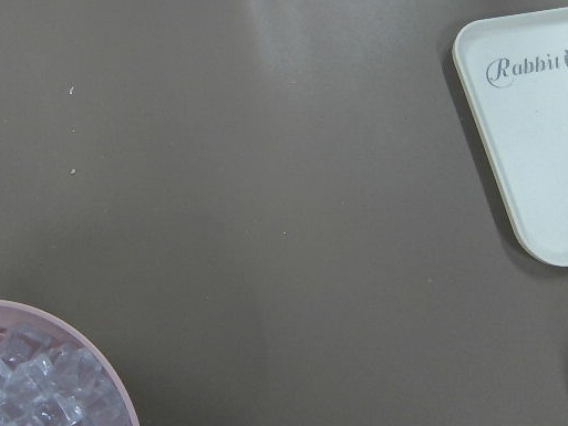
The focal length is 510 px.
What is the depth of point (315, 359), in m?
0.382
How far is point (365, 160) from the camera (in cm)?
42.9
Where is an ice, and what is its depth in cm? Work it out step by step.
Location: (23, 342)
Edge pixels: (0, 354), (41, 332)
Apparent size = sqrt((41 - 0)**2 + (354 - 332)**2) = 47 px
Real size ~ 3.1 cm
Depth = focal length * real size / apparent size = 510 * 3.1 / 47 = 33.6 cm
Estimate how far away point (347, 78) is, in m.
0.451
